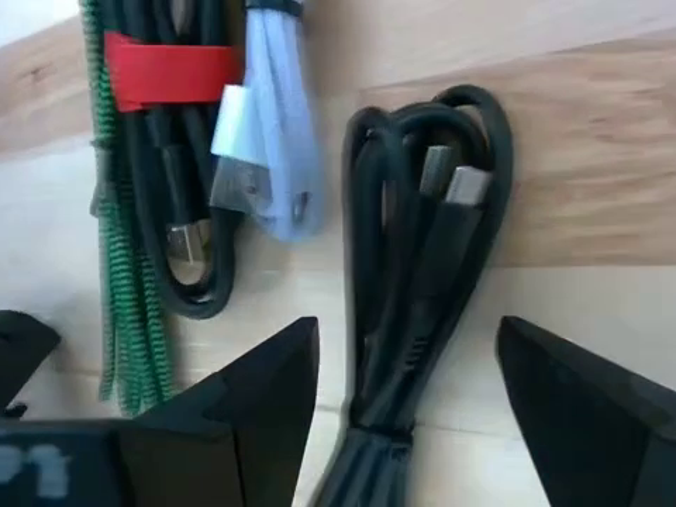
- Need depth of the surface at (503, 120) from the camera.
(1) 15.7 centimeters (2) 45.1 centimeters (3) 9.3 centimeters (4) 26.6 centimeters
- (3) 9.3 centimeters
- How far is the red strap at (179, 76) from me, looking through this camera?
(1) 1.3 centimeters (2) 11.4 centimeters (3) 5.5 centimeters (4) 2.7 centimeters
- (2) 11.4 centimeters
- Kindly provide the distance between the surface at (489, 82) and the red strap at (179, 76).
(1) 1.8 centimeters (2) 3.6 centimeters (3) 7.4 centimeters
- (3) 7.4 centimeters
- The surface at (180, 338) from the surface at (503, 120), distance?
(1) 8.5 centimeters (2) 5.6 centimeters (3) 12.8 centimeters (4) 19.4 centimeters
- (3) 12.8 centimeters
- What's the z-distance of the surface at (103, 383) from the camera?
(1) 10.6 centimeters (2) 18.0 centimeters
- (2) 18.0 centimeters
